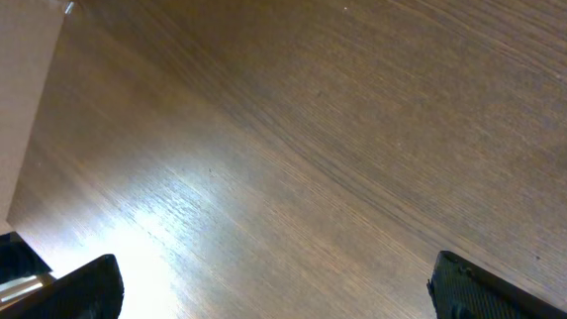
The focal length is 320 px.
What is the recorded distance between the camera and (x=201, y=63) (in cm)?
35.9

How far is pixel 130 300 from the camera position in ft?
1.484

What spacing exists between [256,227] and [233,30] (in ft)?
0.705

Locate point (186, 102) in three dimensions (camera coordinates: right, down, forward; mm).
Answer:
(-113, -66, 373)

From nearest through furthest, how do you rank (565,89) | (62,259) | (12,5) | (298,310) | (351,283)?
(565,89)
(351,283)
(298,310)
(12,5)
(62,259)

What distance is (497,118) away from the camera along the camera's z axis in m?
0.260

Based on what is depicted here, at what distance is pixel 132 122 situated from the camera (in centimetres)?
40.8

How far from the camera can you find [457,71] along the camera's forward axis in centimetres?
26.7

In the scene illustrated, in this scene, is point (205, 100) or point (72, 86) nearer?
point (205, 100)

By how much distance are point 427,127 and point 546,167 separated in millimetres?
93

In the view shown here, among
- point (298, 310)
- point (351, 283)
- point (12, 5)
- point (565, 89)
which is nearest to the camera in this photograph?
point (565, 89)

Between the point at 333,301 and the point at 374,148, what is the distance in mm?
165

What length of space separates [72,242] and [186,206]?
234 mm

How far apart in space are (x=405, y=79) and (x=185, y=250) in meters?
0.317

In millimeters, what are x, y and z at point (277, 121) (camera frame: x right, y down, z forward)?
(-6, -40, 333)

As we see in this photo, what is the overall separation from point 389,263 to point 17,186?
1.911 feet

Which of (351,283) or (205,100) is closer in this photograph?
(351,283)

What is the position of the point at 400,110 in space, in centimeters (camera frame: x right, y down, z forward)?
(10.4, -4.4, 28.7)

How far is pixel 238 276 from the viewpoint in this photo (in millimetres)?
375

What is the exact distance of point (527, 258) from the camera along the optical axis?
10.40 inches

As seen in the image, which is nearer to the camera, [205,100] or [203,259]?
[205,100]

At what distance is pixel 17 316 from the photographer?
0.061 metres

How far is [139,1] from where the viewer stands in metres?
0.382
